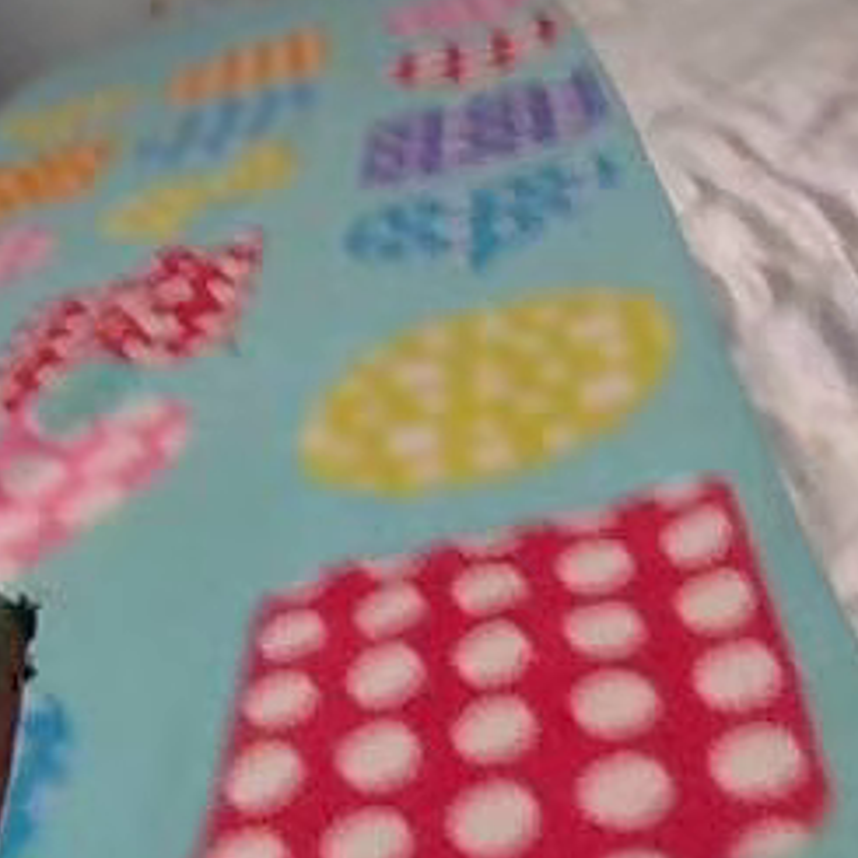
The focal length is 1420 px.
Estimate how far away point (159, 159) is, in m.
0.900
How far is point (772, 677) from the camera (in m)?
0.307
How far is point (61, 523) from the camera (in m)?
0.488
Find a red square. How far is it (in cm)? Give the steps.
Location: (527, 719)
Edges: (215, 799), (790, 660)
Size in the image = sqrt((790 - 215)^2 + (799 - 660)^2) = 592 px
True size ≈ 13.3 cm
Depth = focal length * true size / size in the image = 1420 * 13.3 / 592 = 31.9 cm
